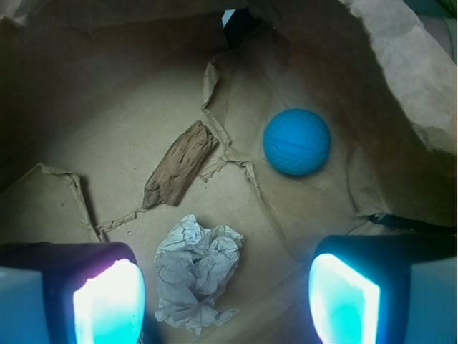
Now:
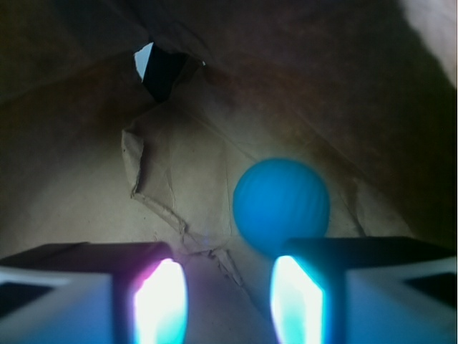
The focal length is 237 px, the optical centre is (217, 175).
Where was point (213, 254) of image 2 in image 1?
[243, 164]
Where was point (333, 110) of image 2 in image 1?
[354, 89]
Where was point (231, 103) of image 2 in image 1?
[286, 63]
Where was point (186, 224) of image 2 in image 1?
[230, 140]
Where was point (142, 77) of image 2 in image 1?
[224, 24]
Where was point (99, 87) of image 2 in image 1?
[193, 24]
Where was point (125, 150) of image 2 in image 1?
[207, 76]
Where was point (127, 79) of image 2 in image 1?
[213, 23]
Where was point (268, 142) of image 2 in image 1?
[304, 100]
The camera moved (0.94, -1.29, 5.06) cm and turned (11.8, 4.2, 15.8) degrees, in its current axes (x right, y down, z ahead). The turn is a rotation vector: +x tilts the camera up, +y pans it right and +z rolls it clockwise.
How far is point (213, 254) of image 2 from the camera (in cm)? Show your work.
Match in image 1: (243, 164)
Lens distortion: small
Corrected for the turn = (243, 164) rotated by (-11.8, -4.2, -15.8) degrees = (229, 208)
Shift in y = 208 - 254 = -46 px
Pixels from centre = 208 - 175 = 33 px
Depth = (focal length · move down - pixels from centre · move ahead) / shift = (237 · (-1.29) - 33 · 5.06) / (-46) = (-305.73 - 166.98) / (-46) = -472.71 / (-46) = 10.3 cm
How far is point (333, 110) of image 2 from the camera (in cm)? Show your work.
Match in image 1: (354, 89)
Lens distortion: too large to triangulate
Depth ≈ 8.8 cm
